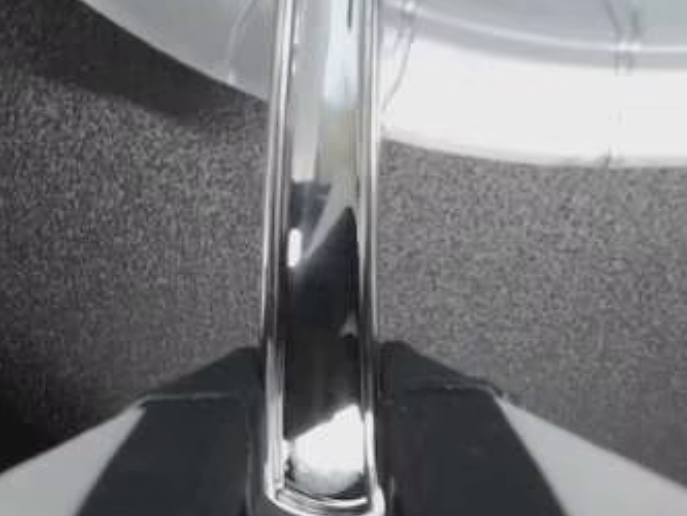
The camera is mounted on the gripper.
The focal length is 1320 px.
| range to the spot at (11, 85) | 17 cm |
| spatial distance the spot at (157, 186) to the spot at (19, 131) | 2 cm |
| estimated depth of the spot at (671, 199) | 19 cm |
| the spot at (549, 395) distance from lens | 21 cm |
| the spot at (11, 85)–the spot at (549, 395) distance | 10 cm |
